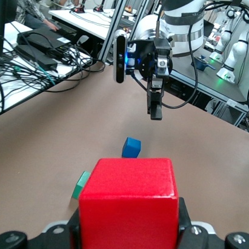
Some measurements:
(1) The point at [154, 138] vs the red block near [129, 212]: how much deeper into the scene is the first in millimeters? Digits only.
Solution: 837
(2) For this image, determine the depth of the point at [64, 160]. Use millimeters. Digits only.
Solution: 685
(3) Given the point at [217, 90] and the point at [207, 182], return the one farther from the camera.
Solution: point at [217, 90]
